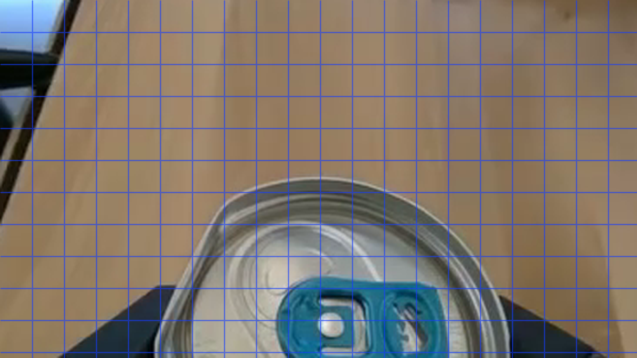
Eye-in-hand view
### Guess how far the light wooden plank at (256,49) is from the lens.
About 11.6 inches

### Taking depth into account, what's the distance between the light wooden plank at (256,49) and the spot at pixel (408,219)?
About 8.5 inches

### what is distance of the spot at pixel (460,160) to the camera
About 12.6 inches

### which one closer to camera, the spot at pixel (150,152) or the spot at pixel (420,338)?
The spot at pixel (420,338)

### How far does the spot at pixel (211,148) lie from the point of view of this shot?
About 10.2 inches

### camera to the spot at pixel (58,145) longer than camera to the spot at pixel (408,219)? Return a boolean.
True

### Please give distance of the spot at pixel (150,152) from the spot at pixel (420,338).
About 7.7 inches

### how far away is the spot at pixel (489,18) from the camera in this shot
About 15.0 inches

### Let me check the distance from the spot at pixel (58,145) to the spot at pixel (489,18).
About 10.9 inches

